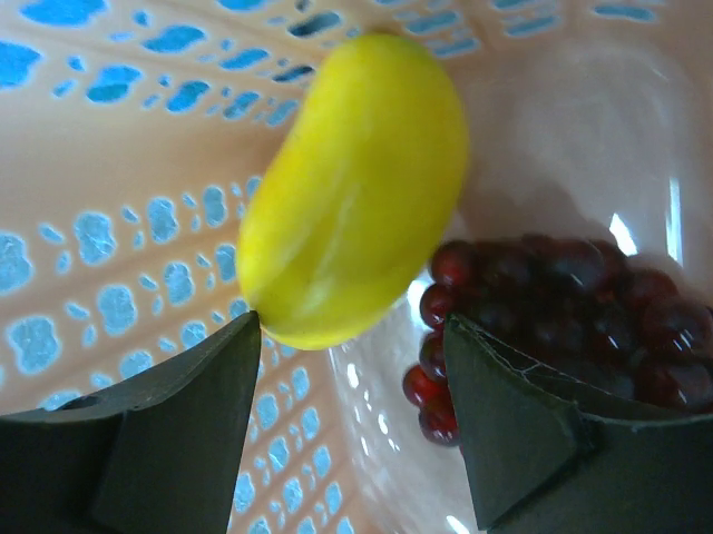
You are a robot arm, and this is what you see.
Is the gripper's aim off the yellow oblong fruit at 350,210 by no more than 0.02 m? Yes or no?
no
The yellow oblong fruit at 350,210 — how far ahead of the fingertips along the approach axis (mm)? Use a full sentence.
Only counting the approach direction, the yellow oblong fruit at 350,210 is forward of the fingertip plane by 14 mm.
